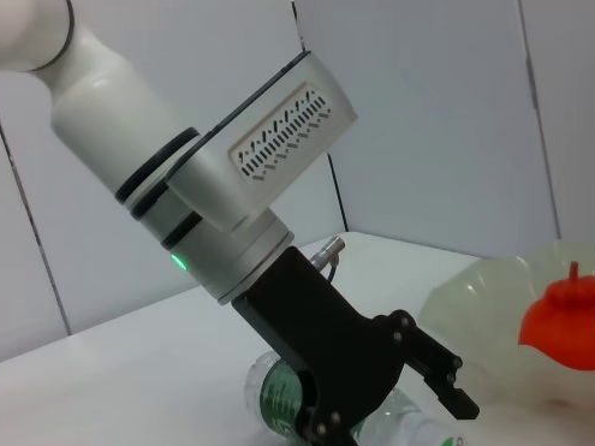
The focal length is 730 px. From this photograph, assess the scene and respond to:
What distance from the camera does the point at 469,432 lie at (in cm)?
48.6

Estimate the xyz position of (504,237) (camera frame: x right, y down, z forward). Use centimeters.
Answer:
(21.6, 1.5, 76.1)

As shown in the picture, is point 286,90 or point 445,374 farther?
point 445,374

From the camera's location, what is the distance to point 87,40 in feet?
1.28

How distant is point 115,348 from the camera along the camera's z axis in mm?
810

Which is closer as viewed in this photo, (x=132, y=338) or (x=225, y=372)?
(x=225, y=372)

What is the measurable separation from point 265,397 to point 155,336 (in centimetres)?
33.9

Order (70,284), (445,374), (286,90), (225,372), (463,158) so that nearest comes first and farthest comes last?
(286,90)
(445,374)
(225,372)
(463,158)
(70,284)

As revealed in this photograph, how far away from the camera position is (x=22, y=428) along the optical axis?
664 mm

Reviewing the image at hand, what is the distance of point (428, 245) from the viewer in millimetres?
891

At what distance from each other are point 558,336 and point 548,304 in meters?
0.03

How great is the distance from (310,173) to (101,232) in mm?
298

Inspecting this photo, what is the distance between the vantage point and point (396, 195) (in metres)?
0.92

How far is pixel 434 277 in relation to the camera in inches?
30.84

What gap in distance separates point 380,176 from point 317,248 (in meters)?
0.14

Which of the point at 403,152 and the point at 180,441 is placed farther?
the point at 403,152

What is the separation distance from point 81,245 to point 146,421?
34.0cm

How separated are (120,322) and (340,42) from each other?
0.44 meters

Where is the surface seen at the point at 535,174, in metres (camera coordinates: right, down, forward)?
(0.224, -0.045, 0.687)

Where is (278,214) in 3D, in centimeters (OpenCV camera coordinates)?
(-2.7, -1.2, 100.9)

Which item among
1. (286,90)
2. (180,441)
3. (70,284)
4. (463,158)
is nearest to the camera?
(286,90)

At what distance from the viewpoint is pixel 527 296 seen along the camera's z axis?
60.5cm

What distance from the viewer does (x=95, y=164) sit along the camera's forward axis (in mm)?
381
